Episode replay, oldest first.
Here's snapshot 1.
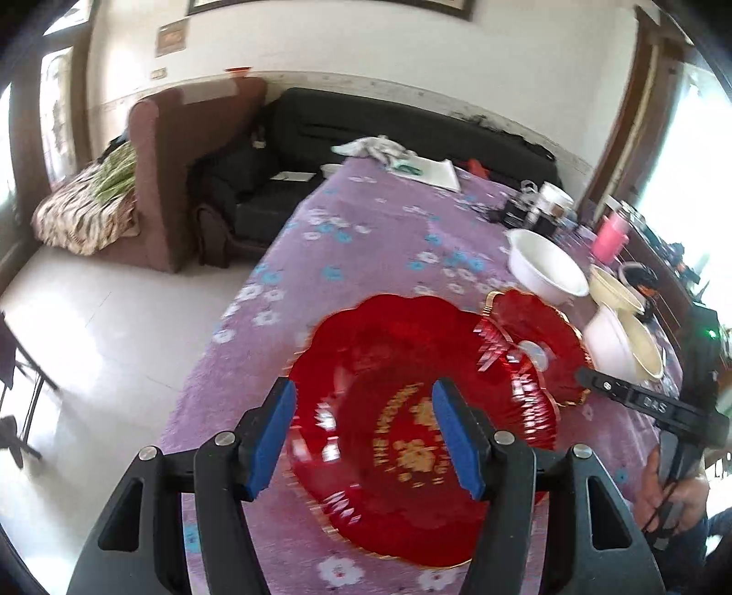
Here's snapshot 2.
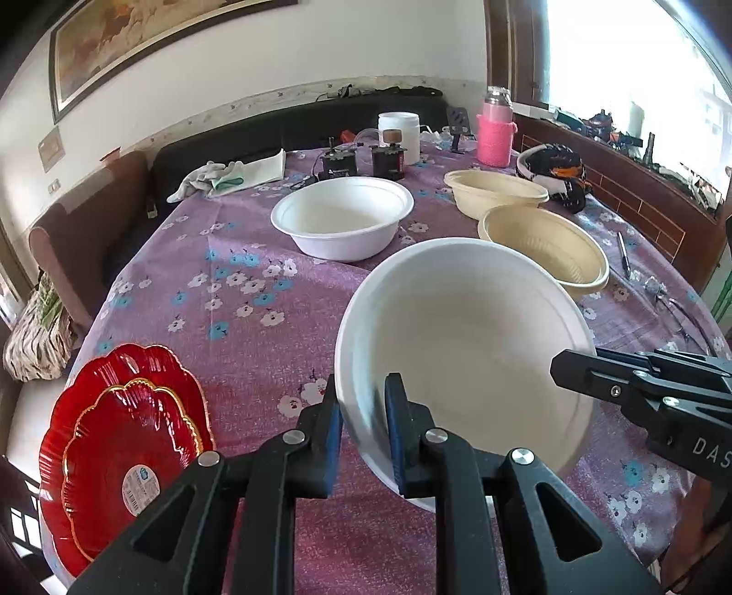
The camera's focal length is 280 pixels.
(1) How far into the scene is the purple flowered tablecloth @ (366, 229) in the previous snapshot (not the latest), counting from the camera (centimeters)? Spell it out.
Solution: thirty-eight centimetres
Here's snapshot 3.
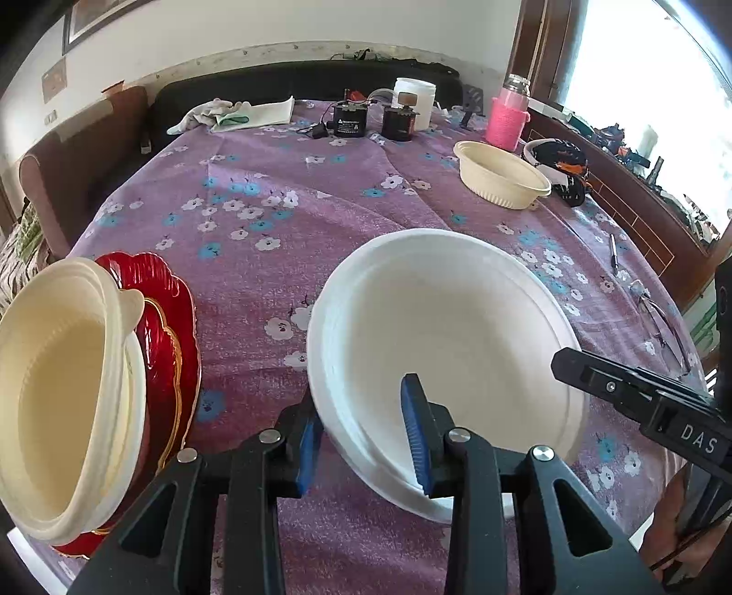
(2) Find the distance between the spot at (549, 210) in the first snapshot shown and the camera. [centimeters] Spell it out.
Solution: fifty-one centimetres
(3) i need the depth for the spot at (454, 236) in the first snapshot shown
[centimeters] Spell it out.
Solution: forty centimetres
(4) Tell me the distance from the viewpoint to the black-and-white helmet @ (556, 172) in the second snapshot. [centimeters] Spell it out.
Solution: forty centimetres
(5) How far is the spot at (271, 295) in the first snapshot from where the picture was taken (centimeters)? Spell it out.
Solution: twenty-six centimetres
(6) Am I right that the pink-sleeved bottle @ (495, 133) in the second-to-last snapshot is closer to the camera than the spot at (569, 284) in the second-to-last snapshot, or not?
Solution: nope
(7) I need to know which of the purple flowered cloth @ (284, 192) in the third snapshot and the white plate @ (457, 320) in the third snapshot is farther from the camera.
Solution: the purple flowered cloth
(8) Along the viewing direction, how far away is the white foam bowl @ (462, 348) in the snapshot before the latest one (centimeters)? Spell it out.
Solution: fifteen centimetres
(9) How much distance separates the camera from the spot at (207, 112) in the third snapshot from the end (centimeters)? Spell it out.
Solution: ninety-one centimetres
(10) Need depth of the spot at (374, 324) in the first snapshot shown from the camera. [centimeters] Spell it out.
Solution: twenty-two centimetres
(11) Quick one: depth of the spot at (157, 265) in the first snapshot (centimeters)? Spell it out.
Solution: one hundred eighteen centimetres
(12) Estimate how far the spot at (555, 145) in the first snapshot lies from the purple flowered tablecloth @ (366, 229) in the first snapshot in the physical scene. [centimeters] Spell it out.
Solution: one hundred ninety-three centimetres
